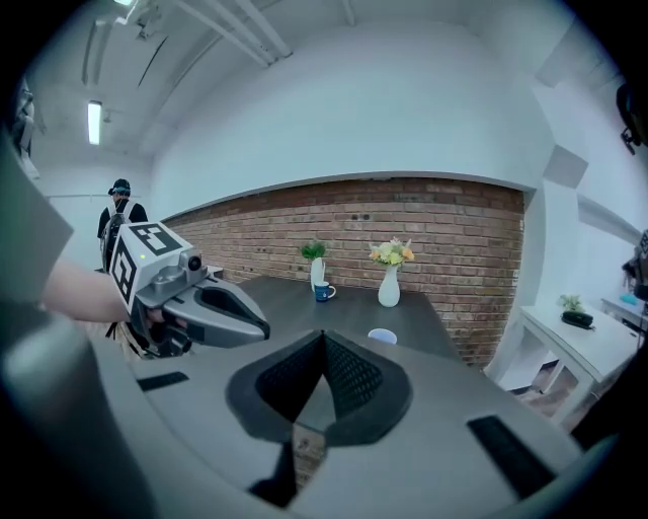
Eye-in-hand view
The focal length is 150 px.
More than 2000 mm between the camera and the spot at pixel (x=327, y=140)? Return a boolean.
False
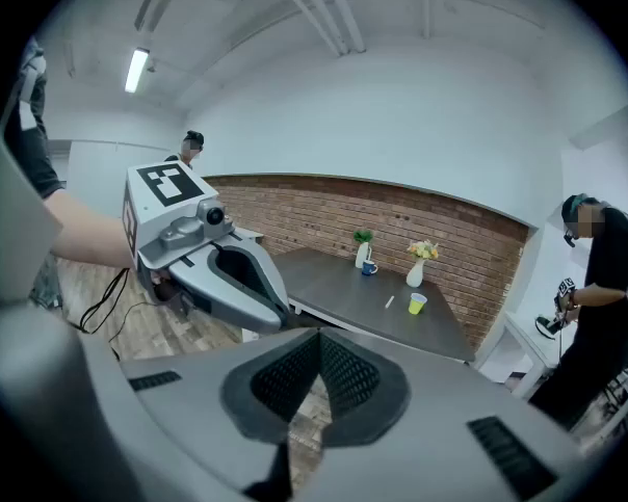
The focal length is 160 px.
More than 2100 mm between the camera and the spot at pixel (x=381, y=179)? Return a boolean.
False
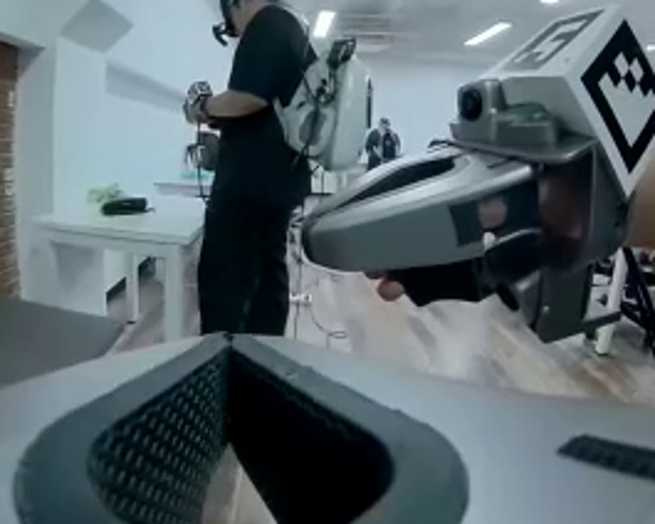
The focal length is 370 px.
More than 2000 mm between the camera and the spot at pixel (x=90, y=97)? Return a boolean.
False
